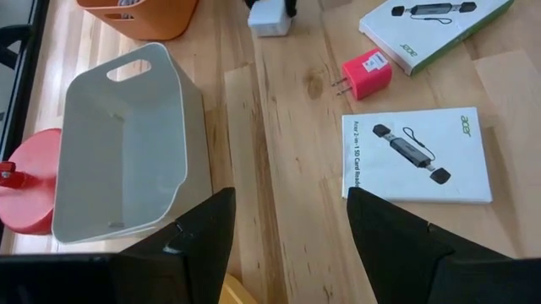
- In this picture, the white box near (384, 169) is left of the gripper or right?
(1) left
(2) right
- (2) right
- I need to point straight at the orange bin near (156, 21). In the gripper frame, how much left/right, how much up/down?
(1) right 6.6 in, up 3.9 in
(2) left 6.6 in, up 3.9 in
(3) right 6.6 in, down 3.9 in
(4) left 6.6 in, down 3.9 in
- (2) left 6.6 in, up 3.9 in
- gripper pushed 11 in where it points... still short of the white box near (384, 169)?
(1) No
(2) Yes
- (1) No
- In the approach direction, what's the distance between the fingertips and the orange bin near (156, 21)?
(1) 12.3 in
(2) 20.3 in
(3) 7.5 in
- (1) 12.3 in
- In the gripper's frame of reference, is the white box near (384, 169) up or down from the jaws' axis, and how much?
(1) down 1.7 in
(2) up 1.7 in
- (1) down 1.7 in
